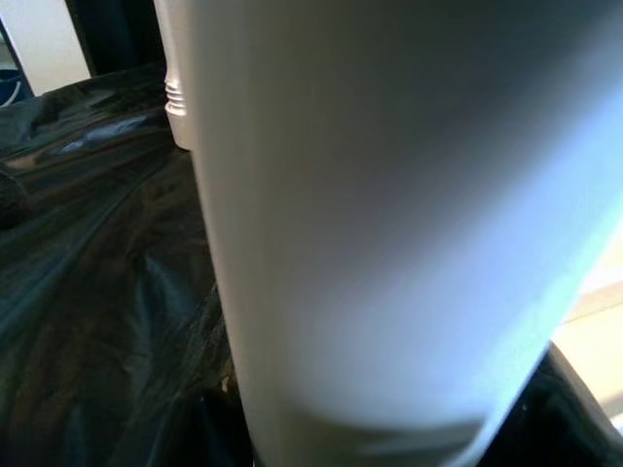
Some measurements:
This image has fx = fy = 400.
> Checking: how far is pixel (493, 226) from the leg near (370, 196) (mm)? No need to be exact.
15 millimeters
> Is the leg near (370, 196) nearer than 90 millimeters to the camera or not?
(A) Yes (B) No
A
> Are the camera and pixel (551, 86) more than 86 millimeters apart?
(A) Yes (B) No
B
